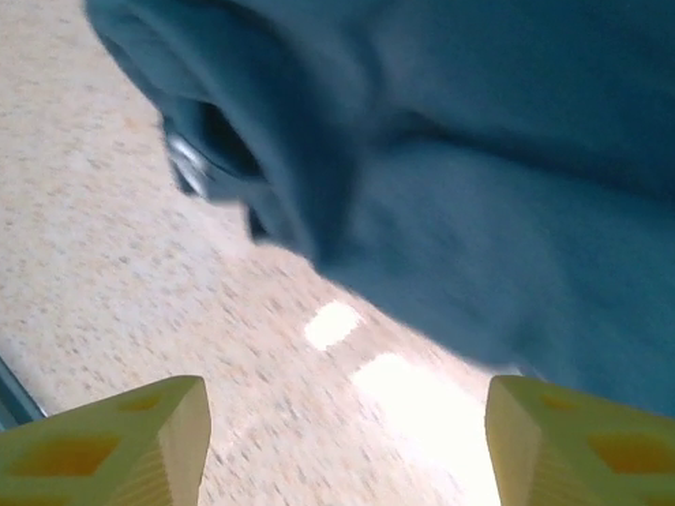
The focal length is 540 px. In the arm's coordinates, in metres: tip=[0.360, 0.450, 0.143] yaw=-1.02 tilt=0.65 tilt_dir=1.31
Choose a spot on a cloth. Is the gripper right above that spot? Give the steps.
Cloth: pixel (505, 126)
Spot straight below the gripper: (464, 316)
Offset right in the image ~ 0.012 m
Offset up in the image ~ 0.057 m
Image right, in the arm's axes = (cos(yaw), sin(yaw)) = (cos(-1.02), sin(-1.02)) = (0.523, -0.852)
Image up, in the arm's axes = (-sin(yaw), cos(yaw)) = (0.852, 0.523)
Move = offset right * image right + offset up * image up = 0.012 * (0.523, -0.852) + 0.057 * (0.852, 0.523) = (0.055, 0.020) m
Goal = tip + move = (0.360, 0.450) + (0.055, 0.020) = (0.415, 0.470) m
Distance to move = sqrt(0.055**2 + 0.020**2) = 0.059 m
Lined up (within 0.02 m)? 0.059 >= 0.02, so no
